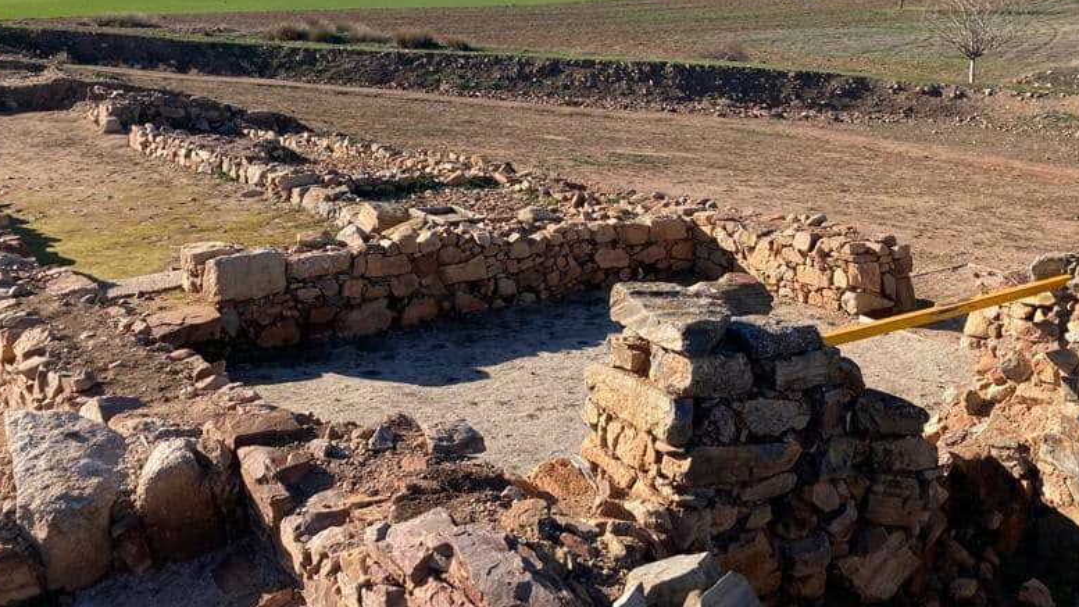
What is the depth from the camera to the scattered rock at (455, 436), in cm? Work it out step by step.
Edge pixels: (426, 442), (484, 437)
True size across the line of sight ~ 38.2 cm
Size in pixels = sqrt((484 - 426)**2 + (442 - 437)**2) = 58 px
Focal length ~ 950 px
Depth = focal length * true size / size in pixels = 950 * 38.2 / 58 = 625.7 cm
